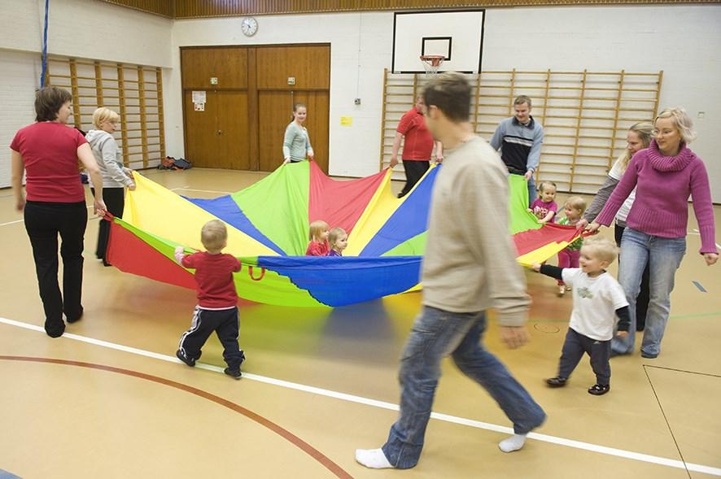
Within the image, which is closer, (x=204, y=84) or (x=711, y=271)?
(x=711, y=271)

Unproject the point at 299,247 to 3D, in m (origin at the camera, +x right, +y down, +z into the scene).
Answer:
(-0.45, 0.06, 3.83)

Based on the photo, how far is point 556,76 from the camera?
29.0 ft

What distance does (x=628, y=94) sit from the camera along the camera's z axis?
8.56 metres

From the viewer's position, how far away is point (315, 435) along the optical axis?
211cm

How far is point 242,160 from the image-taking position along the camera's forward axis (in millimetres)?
11133

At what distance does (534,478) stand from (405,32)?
8.50 meters

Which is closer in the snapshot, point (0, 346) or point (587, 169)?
point (0, 346)

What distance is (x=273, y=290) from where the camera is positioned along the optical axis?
279 centimetres

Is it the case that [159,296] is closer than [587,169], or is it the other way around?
[159,296]

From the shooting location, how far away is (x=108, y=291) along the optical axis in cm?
369

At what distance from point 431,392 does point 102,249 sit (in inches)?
138

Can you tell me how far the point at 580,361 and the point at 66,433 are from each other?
2.49 meters

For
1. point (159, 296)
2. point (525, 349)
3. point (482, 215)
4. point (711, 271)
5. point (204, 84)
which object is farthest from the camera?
point (204, 84)

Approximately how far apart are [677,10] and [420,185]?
21.7ft

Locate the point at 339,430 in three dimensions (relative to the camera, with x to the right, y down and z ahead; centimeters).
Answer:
(-8, 78, 215)

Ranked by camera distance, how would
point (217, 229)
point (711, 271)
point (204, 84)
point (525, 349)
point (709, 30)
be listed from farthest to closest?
1. point (204, 84)
2. point (709, 30)
3. point (711, 271)
4. point (525, 349)
5. point (217, 229)

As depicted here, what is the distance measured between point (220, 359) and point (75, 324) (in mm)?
1031

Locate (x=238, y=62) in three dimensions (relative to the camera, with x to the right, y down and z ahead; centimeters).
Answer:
(-245, -358, 1060)

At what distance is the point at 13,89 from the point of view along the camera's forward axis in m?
8.09

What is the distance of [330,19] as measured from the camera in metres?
9.84

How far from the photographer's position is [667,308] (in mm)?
2818

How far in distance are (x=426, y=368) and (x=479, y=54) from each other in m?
8.01
